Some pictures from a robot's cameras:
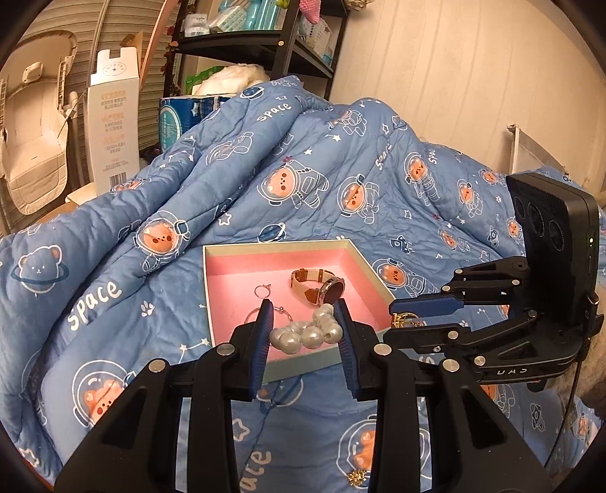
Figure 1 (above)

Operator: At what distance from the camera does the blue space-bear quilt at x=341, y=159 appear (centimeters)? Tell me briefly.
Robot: It's about 37.6 cm away.
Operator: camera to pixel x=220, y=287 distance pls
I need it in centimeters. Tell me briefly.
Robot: Around 26.6 cm.
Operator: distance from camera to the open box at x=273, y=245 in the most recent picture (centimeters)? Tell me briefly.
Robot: Estimated at 28.3 cm.
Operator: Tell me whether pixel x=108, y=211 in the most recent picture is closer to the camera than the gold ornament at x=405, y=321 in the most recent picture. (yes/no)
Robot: No
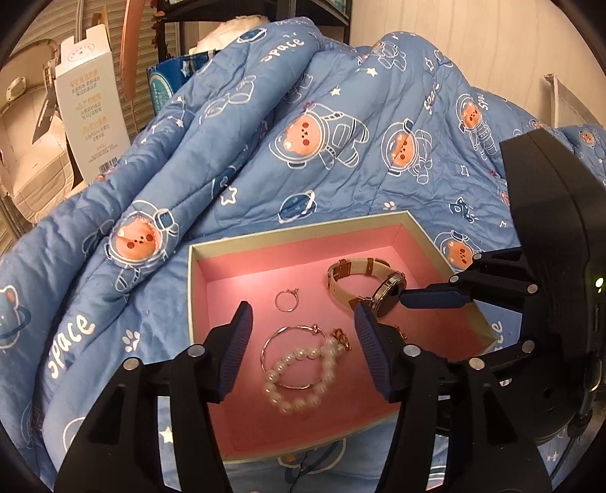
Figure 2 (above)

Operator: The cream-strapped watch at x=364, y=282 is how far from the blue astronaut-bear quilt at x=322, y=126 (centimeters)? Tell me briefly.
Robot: They're about 16.8 cm apart.
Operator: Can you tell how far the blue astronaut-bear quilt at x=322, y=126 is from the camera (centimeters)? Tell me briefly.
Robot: I'd say 22.7 cm.
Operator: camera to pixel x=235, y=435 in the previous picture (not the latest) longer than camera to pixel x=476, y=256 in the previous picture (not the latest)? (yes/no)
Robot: No
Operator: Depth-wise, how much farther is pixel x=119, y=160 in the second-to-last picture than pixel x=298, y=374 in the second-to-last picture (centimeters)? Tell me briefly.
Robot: About 15.7 cm further away.
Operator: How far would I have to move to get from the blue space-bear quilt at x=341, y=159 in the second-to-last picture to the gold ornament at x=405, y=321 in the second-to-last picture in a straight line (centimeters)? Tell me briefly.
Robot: ~29.6 cm
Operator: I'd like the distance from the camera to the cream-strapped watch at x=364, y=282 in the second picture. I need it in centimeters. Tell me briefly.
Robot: Around 20.8 cm.
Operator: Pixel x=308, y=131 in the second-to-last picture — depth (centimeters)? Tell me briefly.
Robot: The camera is 40.9 cm from pixel x=308, y=131 in the second-to-last picture.
